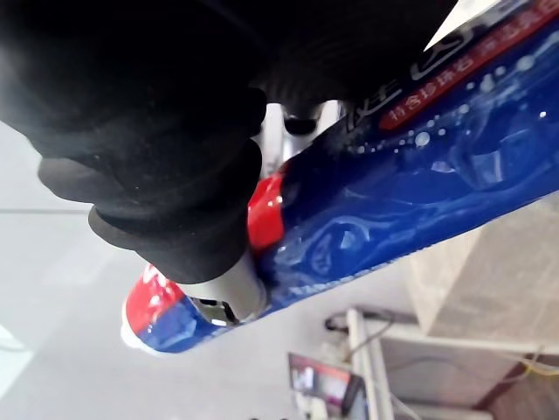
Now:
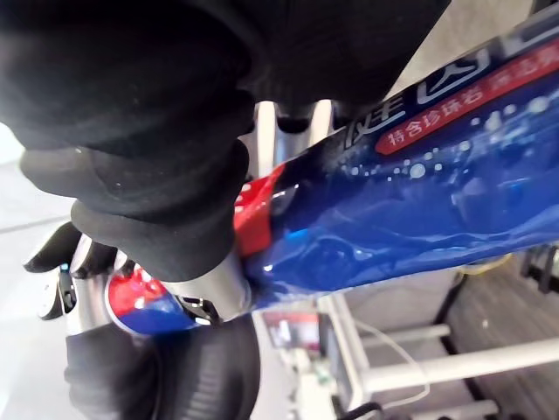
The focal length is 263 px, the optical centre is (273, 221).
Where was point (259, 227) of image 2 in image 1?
moved
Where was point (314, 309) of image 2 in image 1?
[346, 365]
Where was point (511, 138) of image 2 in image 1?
moved
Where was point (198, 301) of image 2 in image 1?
on the gripper
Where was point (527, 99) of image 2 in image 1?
moved
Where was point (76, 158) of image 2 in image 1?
moved
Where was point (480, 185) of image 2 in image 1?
moved
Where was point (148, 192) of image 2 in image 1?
on the gripper
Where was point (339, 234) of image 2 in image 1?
moved
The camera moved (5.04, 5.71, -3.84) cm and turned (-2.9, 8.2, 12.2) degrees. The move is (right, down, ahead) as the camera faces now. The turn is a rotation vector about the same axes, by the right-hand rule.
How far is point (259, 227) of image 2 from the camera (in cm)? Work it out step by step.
Match in image 1: it moved, so can't triangulate
Depth ~ 11.3 cm
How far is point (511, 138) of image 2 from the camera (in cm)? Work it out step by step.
Match in image 1: it moved, so can't triangulate
Depth ~ 7.0 cm
